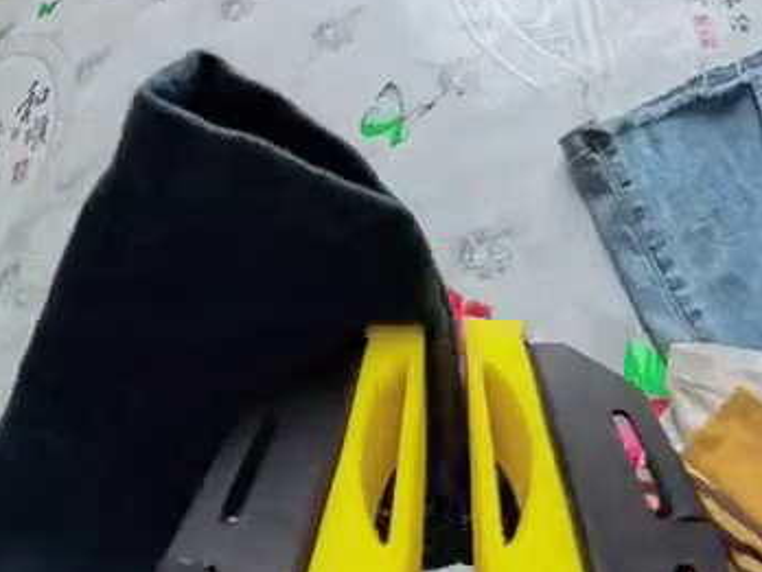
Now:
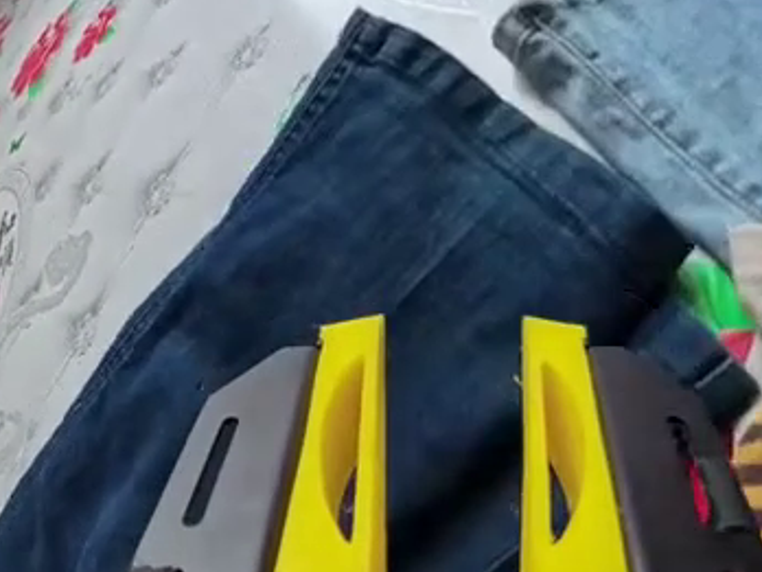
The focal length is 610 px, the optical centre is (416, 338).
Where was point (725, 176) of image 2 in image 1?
[681, 299]
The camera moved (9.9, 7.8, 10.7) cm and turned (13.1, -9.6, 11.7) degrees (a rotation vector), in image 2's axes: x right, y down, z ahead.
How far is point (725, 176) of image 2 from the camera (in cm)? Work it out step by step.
Same point in image 1: (681, 299)
Lens distortion: too large to triangulate
Estimated depth ~ 21.7 cm
